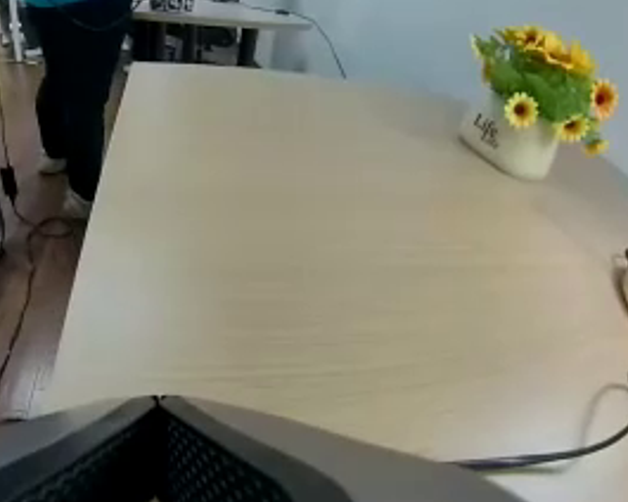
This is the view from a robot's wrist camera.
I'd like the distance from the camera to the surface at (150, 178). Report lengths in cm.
The surface at (150, 178) has a depth from the camera of 24 centimetres.

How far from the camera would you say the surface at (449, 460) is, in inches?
Seen from the camera, the surface at (449, 460) lies at a depth of 6 inches.

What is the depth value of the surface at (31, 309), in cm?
The range from the camera to the surface at (31, 309) is 80 centimetres.

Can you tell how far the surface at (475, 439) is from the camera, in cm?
The depth of the surface at (475, 439) is 17 centimetres.

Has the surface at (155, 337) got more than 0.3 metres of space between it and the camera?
no

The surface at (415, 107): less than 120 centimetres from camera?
yes

